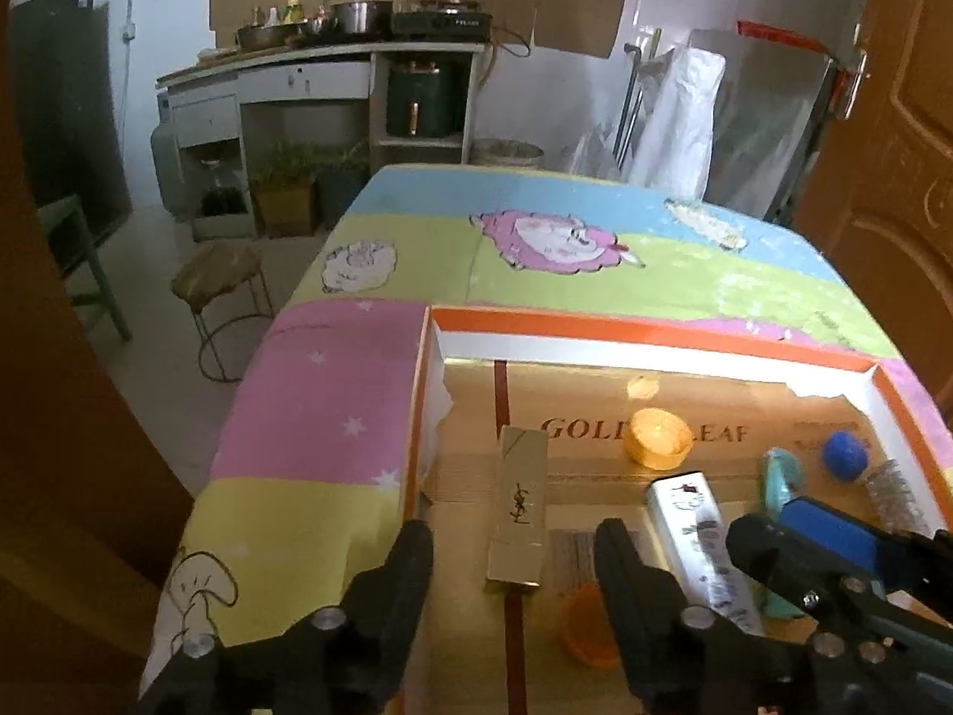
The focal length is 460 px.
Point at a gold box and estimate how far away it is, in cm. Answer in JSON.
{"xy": [519, 511], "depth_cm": 15.0}
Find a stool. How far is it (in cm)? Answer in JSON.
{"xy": [220, 282], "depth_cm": 85.2}
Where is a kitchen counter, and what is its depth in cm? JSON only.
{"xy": [301, 55], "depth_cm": 95.6}
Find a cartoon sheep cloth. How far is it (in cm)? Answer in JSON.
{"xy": [559, 245], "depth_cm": 33.0}
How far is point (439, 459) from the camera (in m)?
0.182
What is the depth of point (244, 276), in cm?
88.3
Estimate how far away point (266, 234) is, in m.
1.467
